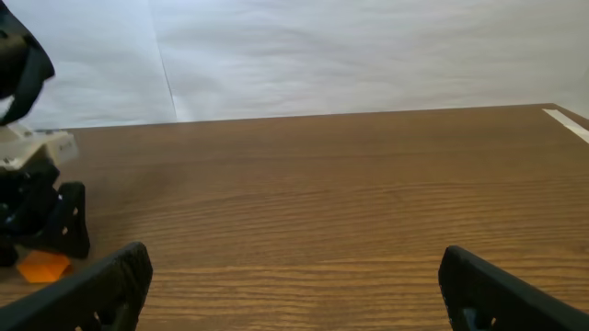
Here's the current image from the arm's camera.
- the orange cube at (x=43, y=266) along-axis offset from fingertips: 5.5 inches.
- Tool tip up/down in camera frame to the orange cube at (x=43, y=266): Down.
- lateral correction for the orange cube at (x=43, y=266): Left: 10.0 inches.
